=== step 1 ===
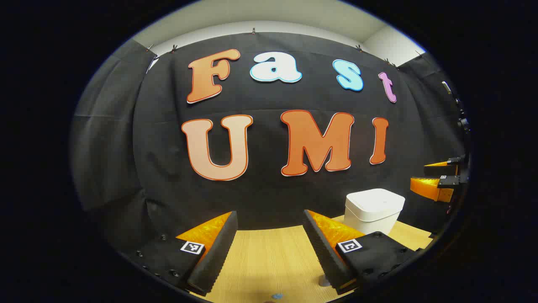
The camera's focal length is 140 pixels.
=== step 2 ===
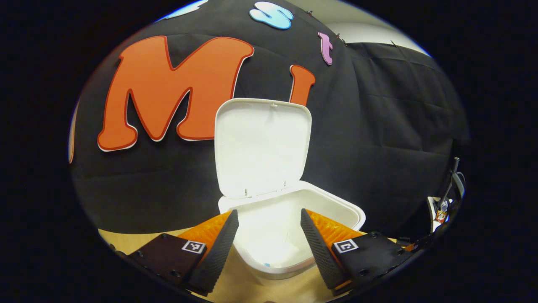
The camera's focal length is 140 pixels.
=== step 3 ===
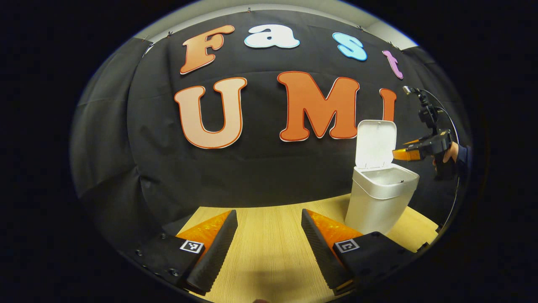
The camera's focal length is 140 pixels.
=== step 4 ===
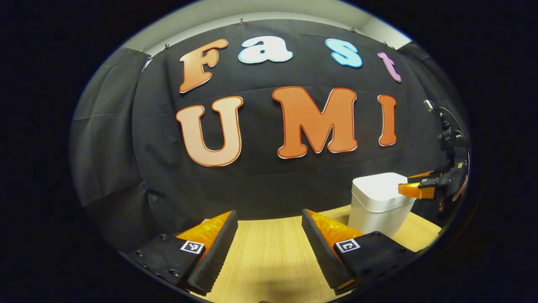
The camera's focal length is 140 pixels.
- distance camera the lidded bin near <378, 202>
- 23.7 centimeters.
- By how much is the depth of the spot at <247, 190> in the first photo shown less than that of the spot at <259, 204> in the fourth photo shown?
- 8.7 centimeters.
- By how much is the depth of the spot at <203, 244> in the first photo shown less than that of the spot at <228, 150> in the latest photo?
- 45.4 centimeters.
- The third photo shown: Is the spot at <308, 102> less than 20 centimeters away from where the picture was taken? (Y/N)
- N.
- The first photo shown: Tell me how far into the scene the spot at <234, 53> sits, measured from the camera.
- 45.7 centimeters.
